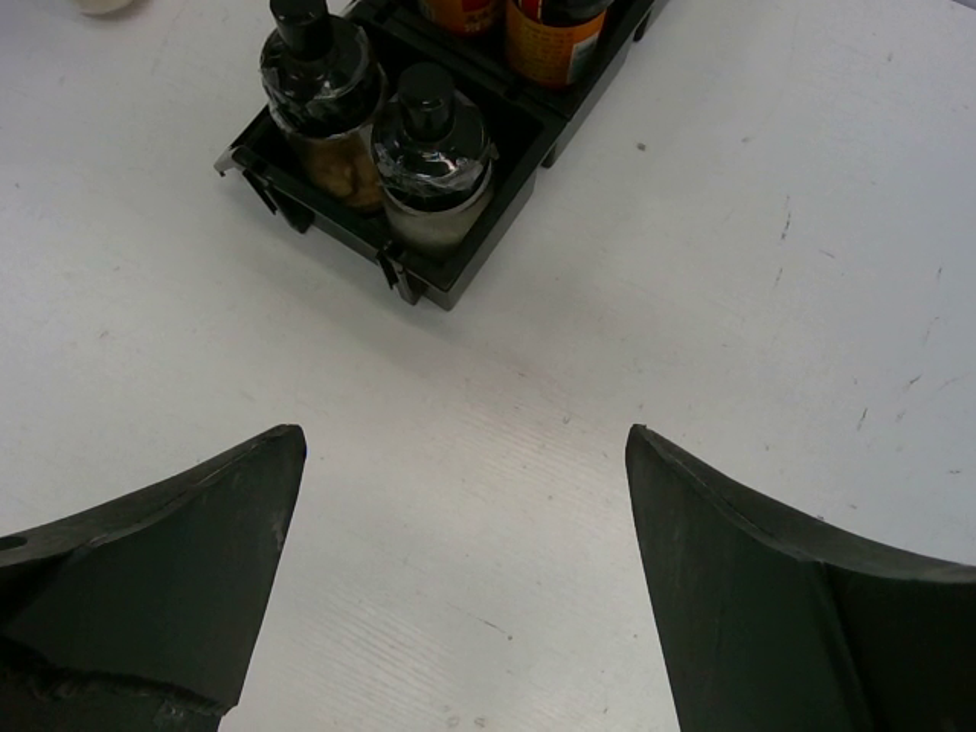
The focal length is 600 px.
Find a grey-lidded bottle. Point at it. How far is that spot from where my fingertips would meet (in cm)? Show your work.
Where the fingertips would meet: at (463, 441), depth ≈ 14.9 cm
Grey-lidded bottle: at (435, 153), depth ≈ 27.7 cm
Ahead = object depth - fingertip depth = 27.7 - 14.9 = 12.8 cm
Right of the fingertips ≈ -1.8 cm
Down from the fingertips ≈ -12.0 cm
Straight-line distance = sqrt(ahead^2 + right^2 + down^2) = sqrt(12.8^2 + (-1.8)^2 + (-12.0)^2) = 17.6 cm
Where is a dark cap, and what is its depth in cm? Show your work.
Position in the image: (424, 90)
Opposite edges: (400, 102), (453, 102)
Size in pixels = 453 - 400 = 53 px
Real size ≈ 2.3 cm
Distance from the camera = focal length * real size / size in pixels = 600 * 2.3 / 53 = 26.0 cm
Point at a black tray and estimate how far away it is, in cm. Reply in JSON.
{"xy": [534, 121], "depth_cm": 32.9}
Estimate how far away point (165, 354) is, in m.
0.377
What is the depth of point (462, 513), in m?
0.360
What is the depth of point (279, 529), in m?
0.137
